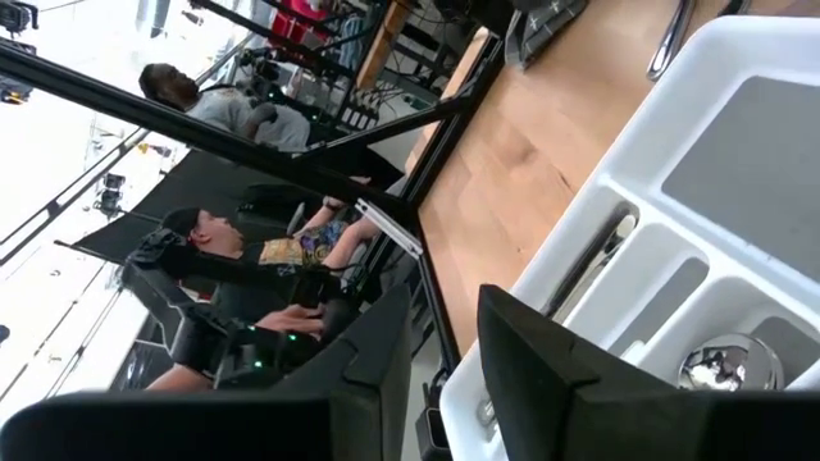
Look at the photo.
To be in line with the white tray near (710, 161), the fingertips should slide 0.204m to the right.
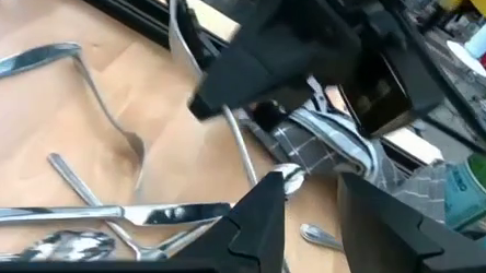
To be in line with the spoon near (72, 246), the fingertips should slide 0.155m to the left.
